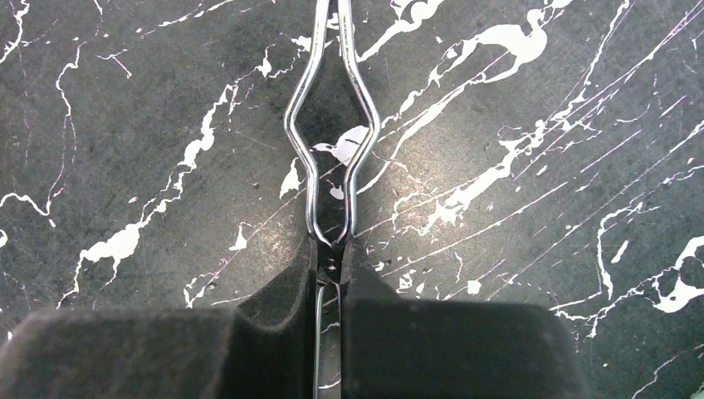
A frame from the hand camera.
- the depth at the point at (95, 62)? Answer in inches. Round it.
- 5 in
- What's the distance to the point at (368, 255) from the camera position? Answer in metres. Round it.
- 0.15 m
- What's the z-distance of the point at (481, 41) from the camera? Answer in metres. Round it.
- 0.14 m
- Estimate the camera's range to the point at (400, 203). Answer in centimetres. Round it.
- 15 cm
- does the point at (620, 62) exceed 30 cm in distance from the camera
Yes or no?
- no
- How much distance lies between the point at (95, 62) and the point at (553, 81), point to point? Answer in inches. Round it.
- 7 in
